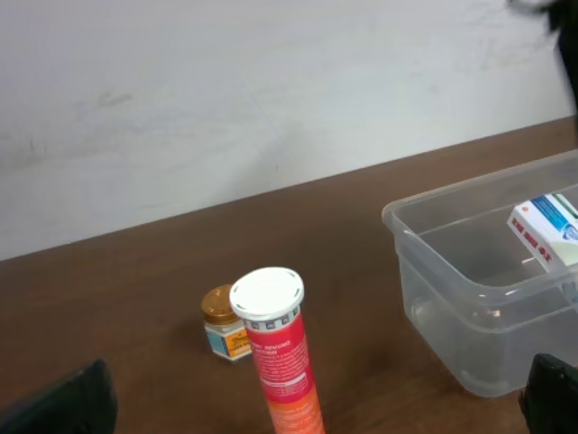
### How far left or right of the fingertips is the small gold-lidded jar at <222, 321>?
left by 7.8cm

### Tell me whether the container at <493, 312> is left or right of the end effector.
right

### How far does the hand need to go straight ahead to be even with the white cap at <265, 294>?
8.2cm

### How much does the wrist need to advance for the fingertips to be even with the container at <493, 312>?
12.7cm

### Which direction and how far sideways to align the fingertips with the white cap at <265, 294>?
left by 2.4cm

